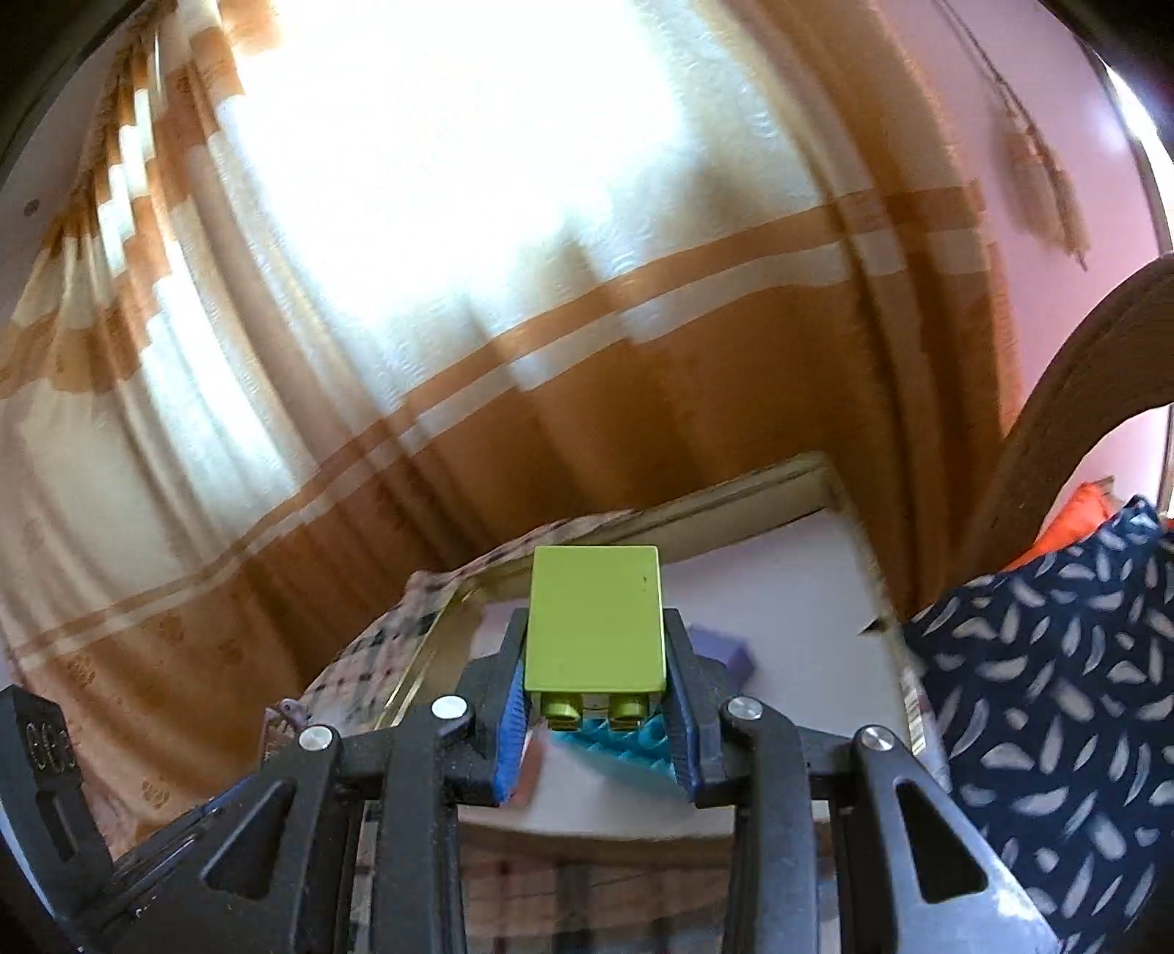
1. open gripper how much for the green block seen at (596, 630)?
31 millimetres
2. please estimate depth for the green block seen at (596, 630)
100 millimetres
